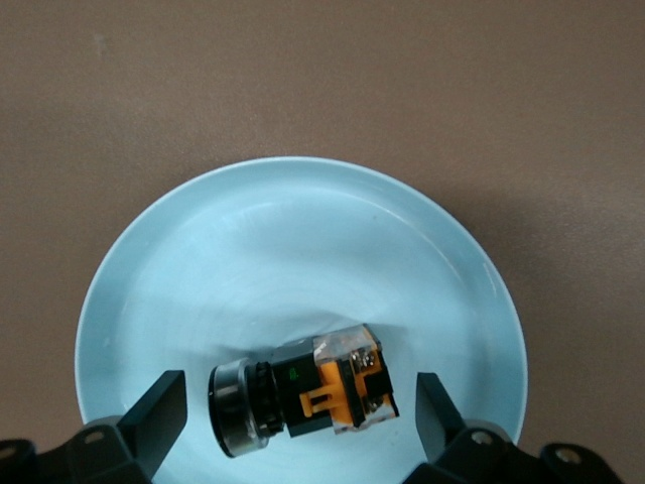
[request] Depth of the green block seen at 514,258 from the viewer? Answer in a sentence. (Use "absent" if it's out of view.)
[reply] absent
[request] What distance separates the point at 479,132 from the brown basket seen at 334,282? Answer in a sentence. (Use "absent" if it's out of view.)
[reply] absent
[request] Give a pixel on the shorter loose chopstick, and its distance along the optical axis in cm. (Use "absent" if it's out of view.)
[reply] absent
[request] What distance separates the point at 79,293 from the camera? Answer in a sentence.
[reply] The camera is separated from the point at 79,293 by 17.8 centimetres.
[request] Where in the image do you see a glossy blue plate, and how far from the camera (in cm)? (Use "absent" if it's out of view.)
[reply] 302,232, 16.4 centimetres
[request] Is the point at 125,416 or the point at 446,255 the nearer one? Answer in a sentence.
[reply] Between the point at 125,416 and the point at 446,255, the lens is nearest to the point at 125,416.
